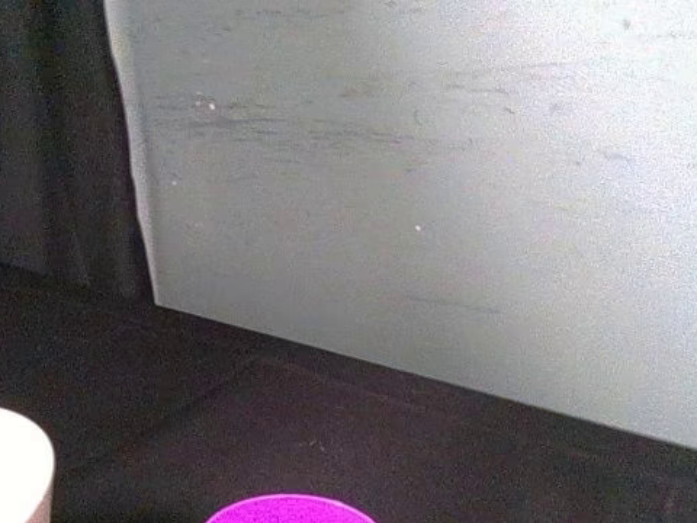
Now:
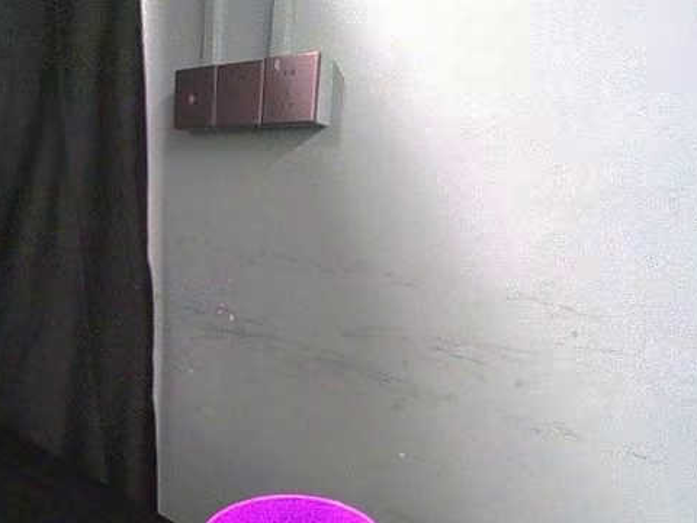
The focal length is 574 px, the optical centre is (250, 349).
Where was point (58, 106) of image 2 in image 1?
out of view
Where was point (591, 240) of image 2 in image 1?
out of view
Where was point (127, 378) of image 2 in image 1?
[104, 196]
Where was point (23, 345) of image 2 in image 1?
out of view
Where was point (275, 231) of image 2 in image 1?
out of view
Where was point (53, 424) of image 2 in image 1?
[29, 255]
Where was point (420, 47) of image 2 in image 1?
out of view
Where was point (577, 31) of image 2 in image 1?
out of view
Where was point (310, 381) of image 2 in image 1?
[307, 162]
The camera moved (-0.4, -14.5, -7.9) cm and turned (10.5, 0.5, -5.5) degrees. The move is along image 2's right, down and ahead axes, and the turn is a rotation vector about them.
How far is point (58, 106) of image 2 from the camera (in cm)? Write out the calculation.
In image 1: out of view, so can't triangulate
Depth ≈ 89.3 cm
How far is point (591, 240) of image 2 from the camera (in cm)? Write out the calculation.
In image 1: out of view, so can't triangulate
Depth ≈ 60.8 cm
